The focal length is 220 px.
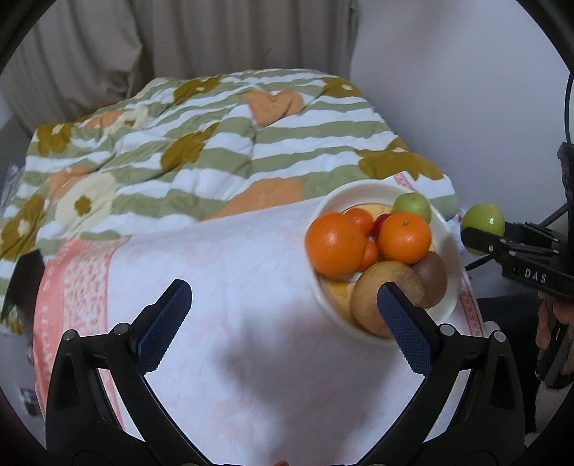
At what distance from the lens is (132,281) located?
0.712ft

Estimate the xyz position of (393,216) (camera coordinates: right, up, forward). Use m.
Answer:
(0.110, 0.003, 0.209)

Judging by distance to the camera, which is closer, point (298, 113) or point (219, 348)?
point (219, 348)

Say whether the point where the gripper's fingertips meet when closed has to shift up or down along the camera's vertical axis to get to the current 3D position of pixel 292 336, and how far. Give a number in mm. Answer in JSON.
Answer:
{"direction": "down", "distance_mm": 82}

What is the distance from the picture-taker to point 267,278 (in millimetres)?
232

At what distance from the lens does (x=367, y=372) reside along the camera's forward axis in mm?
176

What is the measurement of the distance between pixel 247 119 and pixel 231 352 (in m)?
0.618

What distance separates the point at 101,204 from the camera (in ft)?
1.609

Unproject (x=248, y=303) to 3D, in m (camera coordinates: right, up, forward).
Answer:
(-0.039, -0.087, 0.216)

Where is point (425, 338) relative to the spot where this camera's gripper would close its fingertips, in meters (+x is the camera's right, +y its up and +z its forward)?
(0.052, -0.009, -0.070)

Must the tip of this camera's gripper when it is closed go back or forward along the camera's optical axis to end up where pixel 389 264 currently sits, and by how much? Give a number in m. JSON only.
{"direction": "forward", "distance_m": 0.049}

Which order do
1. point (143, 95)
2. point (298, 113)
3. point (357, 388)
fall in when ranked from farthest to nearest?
1. point (143, 95)
2. point (298, 113)
3. point (357, 388)

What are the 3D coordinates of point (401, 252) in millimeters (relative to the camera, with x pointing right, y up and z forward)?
(110, -31, 187)

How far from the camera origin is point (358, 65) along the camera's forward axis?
3.045 feet

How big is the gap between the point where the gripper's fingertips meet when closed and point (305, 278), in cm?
10.9

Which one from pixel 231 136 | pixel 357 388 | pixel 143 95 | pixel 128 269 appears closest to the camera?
pixel 357 388

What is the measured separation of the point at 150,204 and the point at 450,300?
62.5 cm

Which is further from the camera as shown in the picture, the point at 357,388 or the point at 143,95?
the point at 143,95

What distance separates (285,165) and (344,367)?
0.489 meters

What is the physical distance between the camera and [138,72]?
2.476 feet

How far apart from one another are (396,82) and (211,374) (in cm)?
107.7

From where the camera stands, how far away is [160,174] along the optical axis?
1.813ft

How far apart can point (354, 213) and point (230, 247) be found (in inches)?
5.77

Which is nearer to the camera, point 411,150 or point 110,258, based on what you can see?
point 110,258

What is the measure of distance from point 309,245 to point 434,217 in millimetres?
187

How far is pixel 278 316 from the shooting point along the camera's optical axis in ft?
0.688

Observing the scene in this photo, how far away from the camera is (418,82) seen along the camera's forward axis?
2.006 ft
